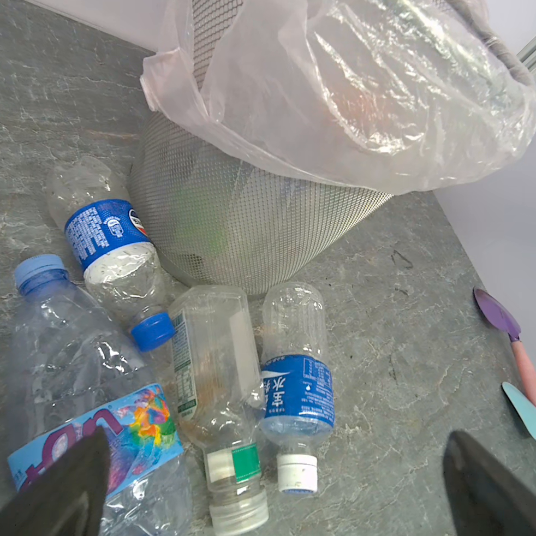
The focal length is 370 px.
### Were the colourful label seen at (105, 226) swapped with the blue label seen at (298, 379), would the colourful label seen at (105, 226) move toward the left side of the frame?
no

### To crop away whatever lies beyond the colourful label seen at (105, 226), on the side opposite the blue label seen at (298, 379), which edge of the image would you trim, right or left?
left

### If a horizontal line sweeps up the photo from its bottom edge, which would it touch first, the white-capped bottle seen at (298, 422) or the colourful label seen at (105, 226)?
the white-capped bottle

